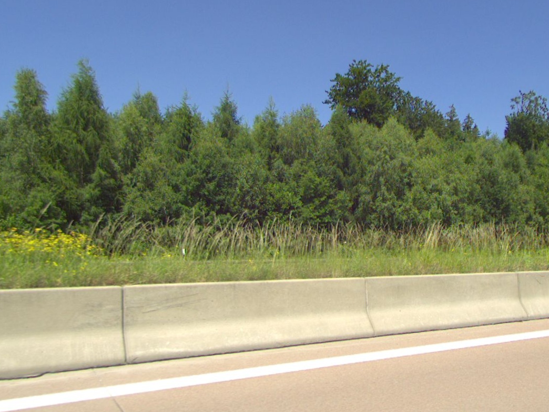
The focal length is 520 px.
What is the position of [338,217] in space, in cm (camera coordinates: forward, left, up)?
(4436, -556, -92)

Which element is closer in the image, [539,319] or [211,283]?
[211,283]

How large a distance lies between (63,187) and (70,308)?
111ft

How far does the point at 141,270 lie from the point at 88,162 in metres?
34.7

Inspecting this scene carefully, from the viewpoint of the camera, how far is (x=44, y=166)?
3628 cm

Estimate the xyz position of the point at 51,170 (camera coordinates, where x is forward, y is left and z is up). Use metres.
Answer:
(35.76, 15.10, 2.28)

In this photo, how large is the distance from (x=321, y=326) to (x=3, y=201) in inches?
1237

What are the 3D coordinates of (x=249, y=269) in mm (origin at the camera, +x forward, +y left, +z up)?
(6981, 334, -830)

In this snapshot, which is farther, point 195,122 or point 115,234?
point 195,122

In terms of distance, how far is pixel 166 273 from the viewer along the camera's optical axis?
21.0 ft

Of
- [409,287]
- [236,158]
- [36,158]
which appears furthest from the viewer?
[236,158]

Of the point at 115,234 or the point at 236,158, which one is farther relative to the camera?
the point at 236,158

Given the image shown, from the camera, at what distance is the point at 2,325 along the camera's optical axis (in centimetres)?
525

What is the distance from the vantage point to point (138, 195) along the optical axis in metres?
39.0

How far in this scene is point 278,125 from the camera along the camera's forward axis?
152 ft

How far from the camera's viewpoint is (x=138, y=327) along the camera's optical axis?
5.93 metres

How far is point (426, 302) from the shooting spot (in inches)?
321

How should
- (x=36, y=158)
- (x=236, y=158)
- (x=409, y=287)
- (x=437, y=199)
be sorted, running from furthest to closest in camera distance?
(x=437, y=199), (x=236, y=158), (x=36, y=158), (x=409, y=287)

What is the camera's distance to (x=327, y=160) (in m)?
46.3

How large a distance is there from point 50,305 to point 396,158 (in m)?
44.3

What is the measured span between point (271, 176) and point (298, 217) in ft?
20.2

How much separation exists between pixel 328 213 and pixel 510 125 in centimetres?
4575

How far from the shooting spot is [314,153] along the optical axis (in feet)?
151
